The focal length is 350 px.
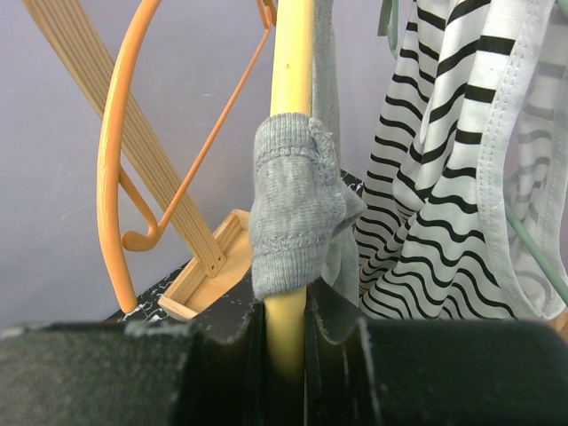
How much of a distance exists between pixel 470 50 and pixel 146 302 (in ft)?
2.171

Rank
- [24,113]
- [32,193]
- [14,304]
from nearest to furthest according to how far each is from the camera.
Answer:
[24,113]
[32,193]
[14,304]

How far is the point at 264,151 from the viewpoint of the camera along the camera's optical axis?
9.1 centimetres

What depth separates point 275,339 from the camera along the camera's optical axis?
0.088 meters

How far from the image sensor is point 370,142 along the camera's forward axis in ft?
2.210

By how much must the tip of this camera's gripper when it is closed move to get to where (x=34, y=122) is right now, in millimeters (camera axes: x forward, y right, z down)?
(314, -340, -146)

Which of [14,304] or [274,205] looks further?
[14,304]

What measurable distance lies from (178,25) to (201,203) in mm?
318

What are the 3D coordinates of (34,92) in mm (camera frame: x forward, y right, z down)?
(447, -329, -161)

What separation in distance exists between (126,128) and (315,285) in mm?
413

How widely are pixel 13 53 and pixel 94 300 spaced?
425 mm

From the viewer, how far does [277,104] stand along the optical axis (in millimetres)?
95

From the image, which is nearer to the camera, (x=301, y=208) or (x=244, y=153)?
(x=301, y=208)

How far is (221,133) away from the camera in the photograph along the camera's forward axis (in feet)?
2.127

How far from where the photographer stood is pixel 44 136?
0.478m

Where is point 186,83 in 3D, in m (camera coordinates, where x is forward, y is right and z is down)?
(0.563, -0.164, -0.216)

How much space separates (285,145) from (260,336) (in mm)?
48

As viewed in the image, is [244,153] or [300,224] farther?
[244,153]

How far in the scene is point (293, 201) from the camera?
0.087m

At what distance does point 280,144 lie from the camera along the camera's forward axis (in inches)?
3.52

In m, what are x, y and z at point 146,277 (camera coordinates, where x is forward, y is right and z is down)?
(0.686, -0.279, 0.120)

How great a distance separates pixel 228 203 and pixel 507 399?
72.7 centimetres

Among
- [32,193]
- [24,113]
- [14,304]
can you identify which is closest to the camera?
[24,113]

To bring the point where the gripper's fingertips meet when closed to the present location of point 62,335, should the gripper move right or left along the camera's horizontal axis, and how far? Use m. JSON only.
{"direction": "left", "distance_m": 0.020}

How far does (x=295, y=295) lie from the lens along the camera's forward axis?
0.089 metres

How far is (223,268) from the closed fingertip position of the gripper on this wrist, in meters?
0.547

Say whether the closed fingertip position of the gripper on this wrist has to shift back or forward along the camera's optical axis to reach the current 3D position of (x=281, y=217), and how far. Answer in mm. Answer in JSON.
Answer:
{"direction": "back", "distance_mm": 63}
